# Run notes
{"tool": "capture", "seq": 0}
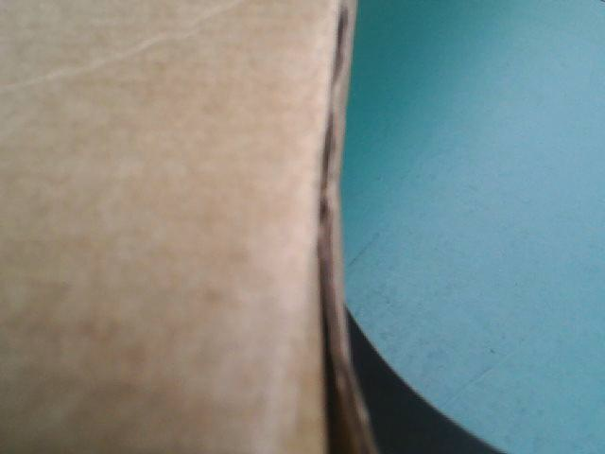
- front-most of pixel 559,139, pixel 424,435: pixel 424,435
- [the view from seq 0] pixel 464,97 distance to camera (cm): 31.3
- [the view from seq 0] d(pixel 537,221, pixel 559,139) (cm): 6.5
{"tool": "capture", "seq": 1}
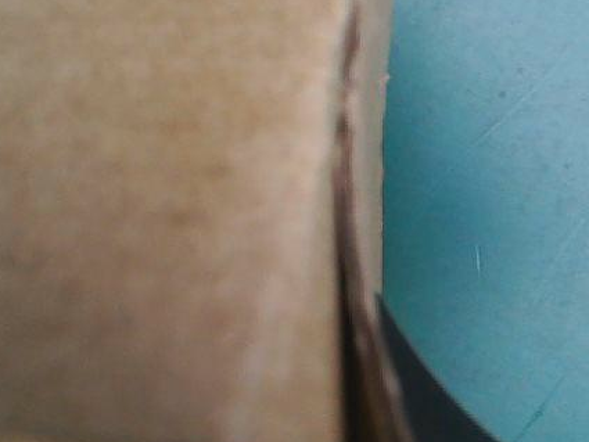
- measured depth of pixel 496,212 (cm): 22.5
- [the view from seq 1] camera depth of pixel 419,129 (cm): 22.6
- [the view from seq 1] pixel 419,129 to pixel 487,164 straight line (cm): 2.5
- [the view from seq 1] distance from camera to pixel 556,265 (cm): 22.4
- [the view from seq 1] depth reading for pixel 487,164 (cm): 22.4
